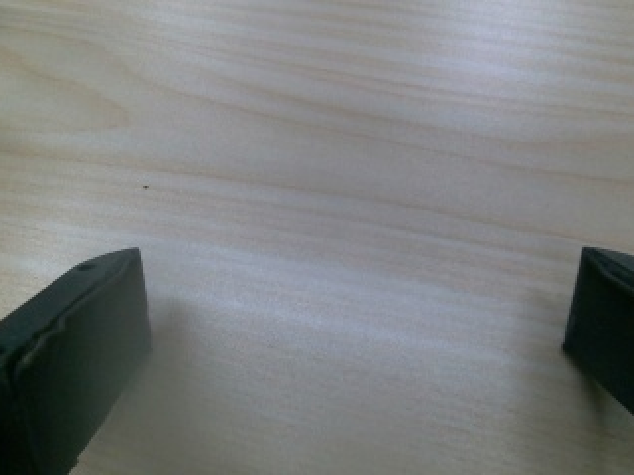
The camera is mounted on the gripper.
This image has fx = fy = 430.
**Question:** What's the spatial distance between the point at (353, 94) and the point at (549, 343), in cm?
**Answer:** 8.7

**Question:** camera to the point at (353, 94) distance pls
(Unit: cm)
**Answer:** 13.1

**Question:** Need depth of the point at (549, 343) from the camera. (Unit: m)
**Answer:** 0.098

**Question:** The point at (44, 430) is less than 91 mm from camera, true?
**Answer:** yes

